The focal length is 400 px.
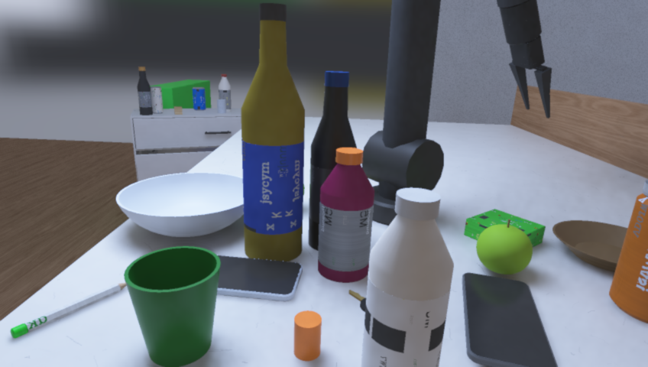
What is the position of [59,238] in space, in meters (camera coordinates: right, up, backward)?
(-1.627, -0.342, -2.473)

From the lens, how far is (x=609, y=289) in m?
0.472

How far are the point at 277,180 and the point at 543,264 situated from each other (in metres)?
0.364

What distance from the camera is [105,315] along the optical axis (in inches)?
15.46

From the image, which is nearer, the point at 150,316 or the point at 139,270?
the point at 150,316

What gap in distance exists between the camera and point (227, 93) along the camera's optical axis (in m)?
2.176

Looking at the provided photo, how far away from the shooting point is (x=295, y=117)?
0.457 metres

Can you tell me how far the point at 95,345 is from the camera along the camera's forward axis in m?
0.353

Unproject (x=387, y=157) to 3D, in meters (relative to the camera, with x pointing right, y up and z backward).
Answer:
(0.097, 0.039, -0.615)

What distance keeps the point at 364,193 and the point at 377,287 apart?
6.69 inches

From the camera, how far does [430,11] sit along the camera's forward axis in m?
0.549

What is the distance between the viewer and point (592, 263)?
1.710ft

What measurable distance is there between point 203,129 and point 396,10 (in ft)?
5.510

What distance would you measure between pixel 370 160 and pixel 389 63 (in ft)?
0.494

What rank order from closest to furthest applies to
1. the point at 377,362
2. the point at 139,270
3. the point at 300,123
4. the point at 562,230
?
the point at 377,362 → the point at 139,270 → the point at 300,123 → the point at 562,230

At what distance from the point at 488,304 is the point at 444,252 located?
18.6cm

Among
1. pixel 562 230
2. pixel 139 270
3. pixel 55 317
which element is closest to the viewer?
pixel 139 270

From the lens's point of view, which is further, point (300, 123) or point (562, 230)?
point (562, 230)

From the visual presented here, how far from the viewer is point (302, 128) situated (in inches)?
18.75

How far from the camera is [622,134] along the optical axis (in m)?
1.033

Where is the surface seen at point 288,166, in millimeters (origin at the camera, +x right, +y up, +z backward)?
(-41, 20, -469)

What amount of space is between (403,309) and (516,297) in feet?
0.740
